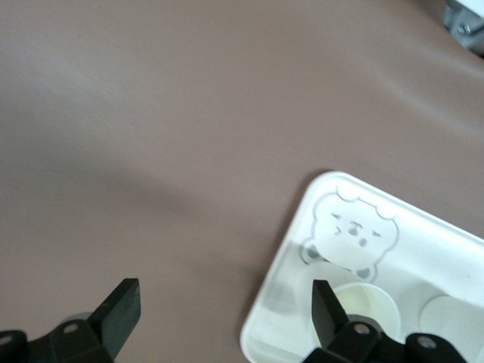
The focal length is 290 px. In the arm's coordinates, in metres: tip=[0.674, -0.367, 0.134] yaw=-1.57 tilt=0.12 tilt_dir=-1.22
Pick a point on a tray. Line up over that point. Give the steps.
Tray: pixel (432, 242)
Spot straight below the gripper: (219, 239)
Offset right in the picture ≈ 0.234 m
Offset up in the picture ≈ -0.014 m
Picture right, in the arm's axes = (cos(yaw), sin(yaw)) = (cos(-1.57), sin(-1.57)) = (0.001, -1.000)
Picture up, in the arm's axes = (-sin(yaw), cos(yaw)) = (1.000, 0.001)
Move = offset right × picture right + offset up × picture up = 0.234 × (0.001, -1.000) + (-0.014) × (1.000, 0.001) = (-0.014, -0.234) m
Goal = tip + move = (0.674, -0.367) + (-0.014, -0.234) = (0.660, -0.601) m
Length of the move = √((-0.014)² + (-0.234)²) = 0.234 m
Lined up before moving (within 0.02 m)? 0.234 ≥ 0.02, so no
